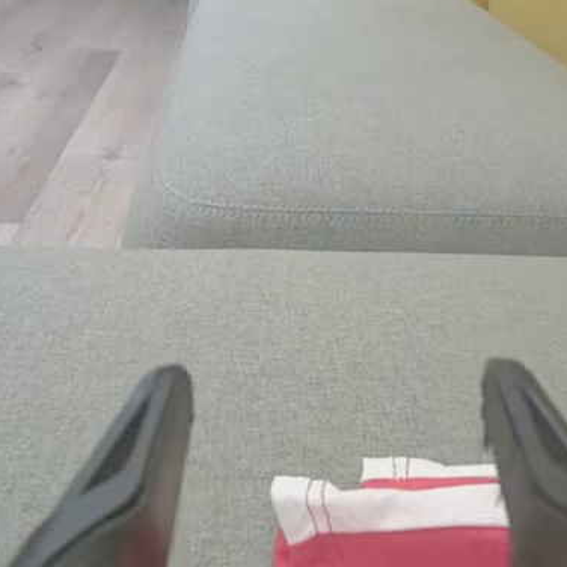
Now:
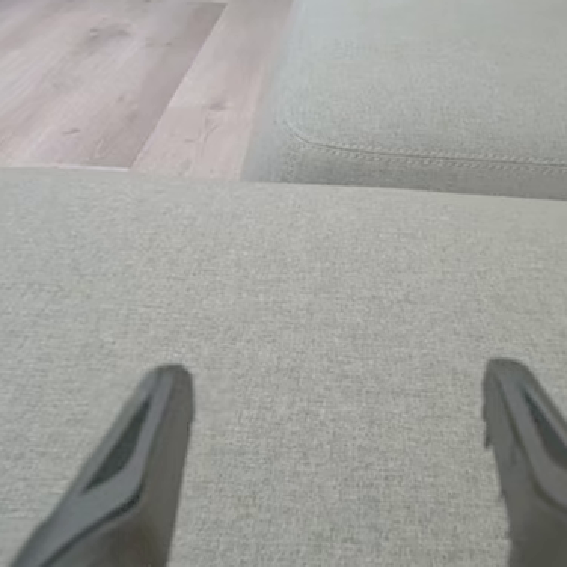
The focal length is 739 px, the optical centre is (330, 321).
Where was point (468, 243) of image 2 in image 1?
[329, 308]
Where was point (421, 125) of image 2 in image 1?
[296, 181]
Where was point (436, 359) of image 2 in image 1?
[287, 437]
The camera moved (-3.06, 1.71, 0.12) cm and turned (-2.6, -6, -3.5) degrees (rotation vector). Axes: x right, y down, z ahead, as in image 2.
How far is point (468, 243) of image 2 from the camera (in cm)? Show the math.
In image 1: (329, 308)
Lens distortion: small
Without the rotation = (329, 308) rotated by (2.6, 6, 3.5) degrees = (409, 277)
Shift in x = 409 - 468 = -59 px
Pixels from centre = 409 - 330 = 79 px
Depth = (focal length × move right - pixels from centre × move ahead) / shift = (739 × (-3.06) - 79 × 0.12) / (-59) = (-2261.34 - 9.48) / (-59) = -2270.82 / (-59) = 38.5 cm
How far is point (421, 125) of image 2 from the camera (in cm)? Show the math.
In image 1: (296, 181)
Lens distortion: small
Without the rotation = (296, 181) rotated by (2.6, 6, 3.5) degrees = (383, 146)
Shift in x = 383 - 421 = -38 px
Pixels from centre = 383 - 330 = 53 px
Depth = (focal length × move right - pixels from centre × move ahead) / shift = (739 × (-3.06) - 53 × 0.12) / (-38) = (-2261.34 - 6.36) / (-38) = -2267.7 / (-38) = 59.7 cm
